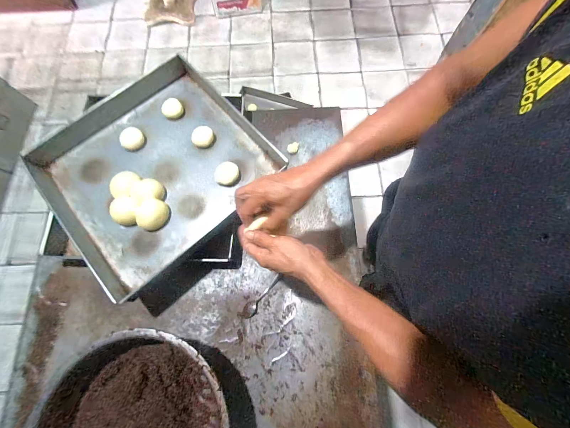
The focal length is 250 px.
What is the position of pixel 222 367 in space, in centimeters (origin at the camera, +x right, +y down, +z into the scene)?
(-13.5, 33.4, 55.5)

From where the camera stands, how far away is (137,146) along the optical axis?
0.641 metres

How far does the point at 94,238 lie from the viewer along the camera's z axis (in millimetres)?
585

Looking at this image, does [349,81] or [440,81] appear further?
[349,81]

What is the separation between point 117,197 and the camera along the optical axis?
592 mm

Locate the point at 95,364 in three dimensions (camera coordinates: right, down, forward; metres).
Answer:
(-0.366, 0.290, 0.490)

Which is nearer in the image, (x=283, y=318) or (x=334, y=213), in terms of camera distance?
(x=283, y=318)

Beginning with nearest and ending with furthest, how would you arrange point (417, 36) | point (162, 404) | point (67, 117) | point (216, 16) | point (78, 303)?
point (162, 404) → point (78, 303) → point (67, 117) → point (417, 36) → point (216, 16)

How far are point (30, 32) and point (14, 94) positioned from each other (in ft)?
2.400

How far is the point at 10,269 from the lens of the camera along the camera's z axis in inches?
51.82

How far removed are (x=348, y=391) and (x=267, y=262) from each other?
0.374 meters

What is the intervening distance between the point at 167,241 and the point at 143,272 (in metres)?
0.081

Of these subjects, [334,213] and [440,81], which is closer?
[440,81]

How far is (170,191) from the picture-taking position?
62.8 cm

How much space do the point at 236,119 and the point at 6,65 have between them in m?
2.253

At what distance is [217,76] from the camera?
176.5cm

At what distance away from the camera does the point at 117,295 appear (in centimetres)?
50.4

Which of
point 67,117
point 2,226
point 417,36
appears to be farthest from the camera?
point 417,36

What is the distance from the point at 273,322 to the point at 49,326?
0.519 metres

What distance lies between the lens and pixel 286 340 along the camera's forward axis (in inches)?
22.67

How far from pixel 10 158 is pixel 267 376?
191.8 cm

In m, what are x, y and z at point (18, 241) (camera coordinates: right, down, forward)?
(-1.424, 0.145, 1.358)

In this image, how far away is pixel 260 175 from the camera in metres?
0.637
